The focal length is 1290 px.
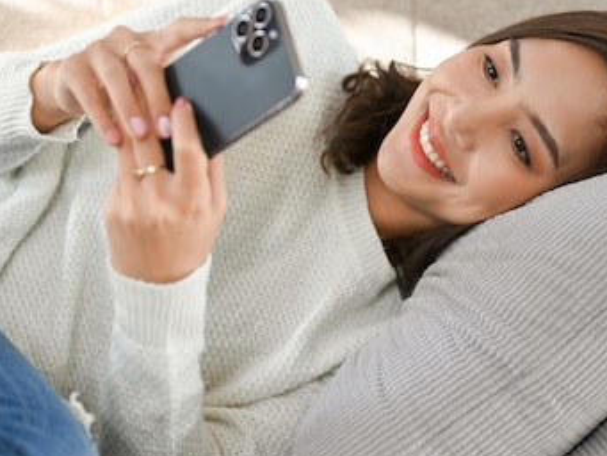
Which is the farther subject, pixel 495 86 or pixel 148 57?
pixel 495 86

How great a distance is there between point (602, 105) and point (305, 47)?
38cm

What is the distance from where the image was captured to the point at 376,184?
1.53 meters

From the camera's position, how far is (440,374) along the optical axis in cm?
121

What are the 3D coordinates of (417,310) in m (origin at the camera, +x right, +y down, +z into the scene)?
(0.12, 0.08, 1.32)

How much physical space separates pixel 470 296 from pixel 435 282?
9cm

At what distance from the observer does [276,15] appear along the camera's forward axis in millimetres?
1021

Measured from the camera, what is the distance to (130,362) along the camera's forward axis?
1174 millimetres

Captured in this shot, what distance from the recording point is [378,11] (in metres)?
1.87

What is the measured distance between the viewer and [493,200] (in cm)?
141

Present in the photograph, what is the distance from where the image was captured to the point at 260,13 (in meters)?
1.04

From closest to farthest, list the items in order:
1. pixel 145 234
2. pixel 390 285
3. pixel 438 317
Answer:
pixel 145 234 < pixel 438 317 < pixel 390 285

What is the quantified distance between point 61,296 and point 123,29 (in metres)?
0.31

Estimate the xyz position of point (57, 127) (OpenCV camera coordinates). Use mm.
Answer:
(-273, -112, 1429)

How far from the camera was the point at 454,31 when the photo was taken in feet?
6.17

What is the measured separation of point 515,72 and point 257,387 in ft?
1.45

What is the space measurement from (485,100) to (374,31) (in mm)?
513

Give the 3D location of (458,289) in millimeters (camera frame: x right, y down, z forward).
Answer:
(154, 61, 1290)

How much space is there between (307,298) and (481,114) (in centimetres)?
28

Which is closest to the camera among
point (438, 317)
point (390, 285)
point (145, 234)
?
point (145, 234)

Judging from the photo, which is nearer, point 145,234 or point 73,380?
point 145,234

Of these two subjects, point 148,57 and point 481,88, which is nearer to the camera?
point 148,57

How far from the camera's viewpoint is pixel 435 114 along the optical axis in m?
1.42
